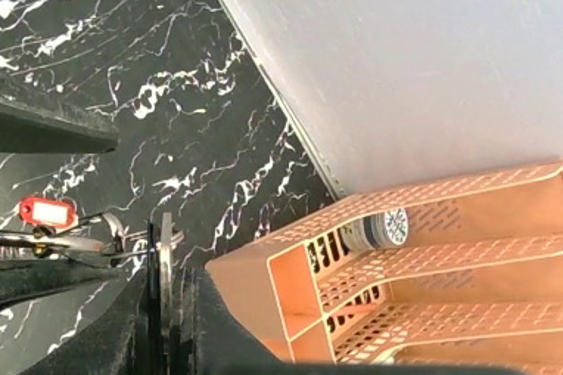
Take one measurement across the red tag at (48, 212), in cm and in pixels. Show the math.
Physical span ≈ 4.7 cm
Edge pixels: (20, 209), (74, 216)
Span in the image = √((74 − 20)² + (216 − 209)²) = 54 px
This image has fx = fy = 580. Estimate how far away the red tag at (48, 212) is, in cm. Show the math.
Distance from the camera = focal length × physical span ÷ span in the image = 580 × 4.7 ÷ 54 = 50.5 cm
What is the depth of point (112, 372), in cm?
8.0
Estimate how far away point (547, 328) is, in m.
0.609
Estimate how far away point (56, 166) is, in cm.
50.7
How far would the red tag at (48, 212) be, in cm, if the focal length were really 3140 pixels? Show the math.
Distance from the camera = focal length × physical span ÷ span in the image = 3140 × 4.7 ÷ 54 = 273.3 cm
